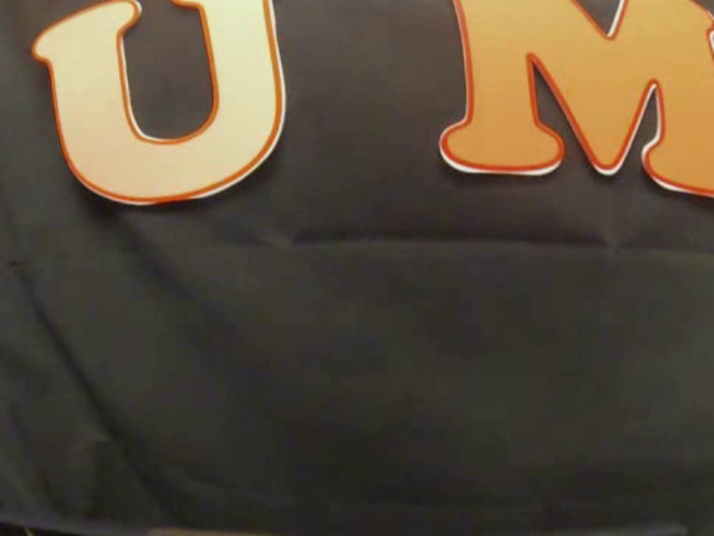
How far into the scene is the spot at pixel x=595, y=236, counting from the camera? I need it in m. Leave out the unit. 0.461
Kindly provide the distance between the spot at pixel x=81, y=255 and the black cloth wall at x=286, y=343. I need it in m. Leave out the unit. 0.294
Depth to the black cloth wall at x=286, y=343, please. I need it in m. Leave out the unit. 0.530
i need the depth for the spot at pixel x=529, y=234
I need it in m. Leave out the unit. 0.470
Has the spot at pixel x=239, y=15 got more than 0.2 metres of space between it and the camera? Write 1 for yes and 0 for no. 1
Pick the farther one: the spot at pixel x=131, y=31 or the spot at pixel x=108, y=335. spot at pixel x=108, y=335
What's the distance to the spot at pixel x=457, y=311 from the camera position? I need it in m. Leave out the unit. 0.499
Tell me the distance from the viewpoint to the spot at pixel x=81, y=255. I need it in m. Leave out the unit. 0.531
